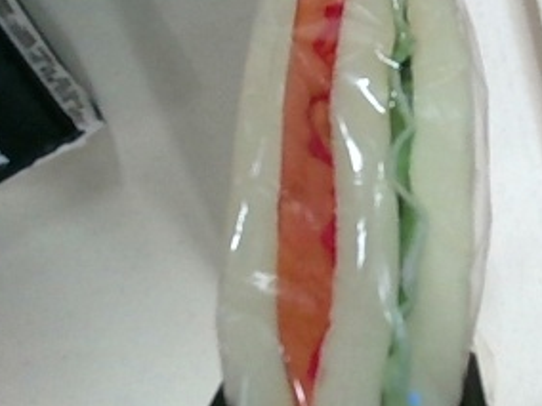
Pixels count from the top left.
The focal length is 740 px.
Would you say point (497,244) sits under 50 centimeters away from the camera? (yes/no)
=> yes
How far away does point (107,84) sit from the point where this was shot? (in centimeters) Number only.
=> 22.9
How far into the scene is the sandwich at (346,248), counting from the camera? (in centimeters) Number only.
=> 14.1
Estimate depth: point (245,376). (in centimeters) Number only.
=> 13.9
